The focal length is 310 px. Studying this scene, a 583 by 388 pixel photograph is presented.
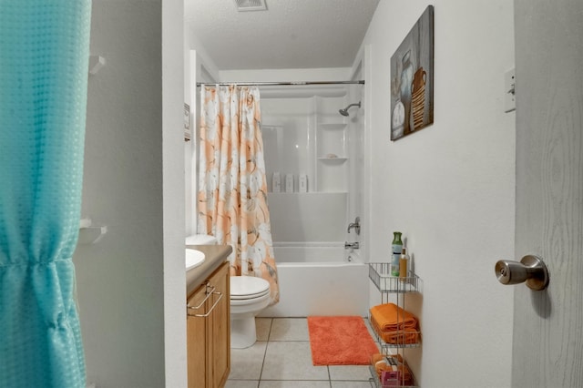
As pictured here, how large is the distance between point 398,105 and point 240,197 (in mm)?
1482

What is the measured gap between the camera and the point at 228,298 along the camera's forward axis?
1.72 m

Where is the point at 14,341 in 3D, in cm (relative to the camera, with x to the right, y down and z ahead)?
(-33, 18, 37)

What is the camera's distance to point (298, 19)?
2.38 m

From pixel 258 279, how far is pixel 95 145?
1879 millimetres

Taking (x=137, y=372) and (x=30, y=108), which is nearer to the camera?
(x=30, y=108)

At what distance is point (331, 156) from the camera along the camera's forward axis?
3.54m

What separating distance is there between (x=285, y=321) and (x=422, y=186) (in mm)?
1725

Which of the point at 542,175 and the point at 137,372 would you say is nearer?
the point at 542,175

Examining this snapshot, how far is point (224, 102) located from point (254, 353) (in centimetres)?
204

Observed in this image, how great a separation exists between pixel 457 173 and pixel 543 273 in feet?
2.32

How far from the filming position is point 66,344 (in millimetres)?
376

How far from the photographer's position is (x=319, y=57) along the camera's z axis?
123 inches

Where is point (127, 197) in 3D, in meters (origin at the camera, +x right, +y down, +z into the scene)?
(-0.40, 0.01, 0.75)

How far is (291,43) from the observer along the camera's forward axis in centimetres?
279

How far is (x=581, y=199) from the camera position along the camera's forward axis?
46 centimetres

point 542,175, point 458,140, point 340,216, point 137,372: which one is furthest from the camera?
point 340,216

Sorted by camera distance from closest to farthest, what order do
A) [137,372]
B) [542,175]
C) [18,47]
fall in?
1. [18,47]
2. [542,175]
3. [137,372]

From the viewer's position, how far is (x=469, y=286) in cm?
109

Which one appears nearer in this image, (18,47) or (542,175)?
(18,47)

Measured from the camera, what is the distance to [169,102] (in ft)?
2.56

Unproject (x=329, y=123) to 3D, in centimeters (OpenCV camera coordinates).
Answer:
(44, -83, 358)

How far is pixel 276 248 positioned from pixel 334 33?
90.9 inches
